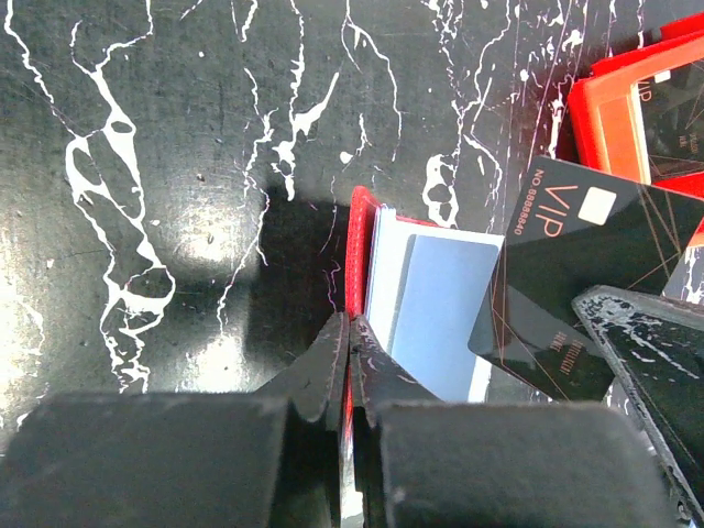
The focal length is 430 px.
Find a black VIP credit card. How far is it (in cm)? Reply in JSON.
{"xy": [587, 228], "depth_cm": 14.5}
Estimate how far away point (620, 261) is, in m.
0.140
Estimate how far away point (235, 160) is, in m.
0.184
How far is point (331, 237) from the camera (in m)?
0.211
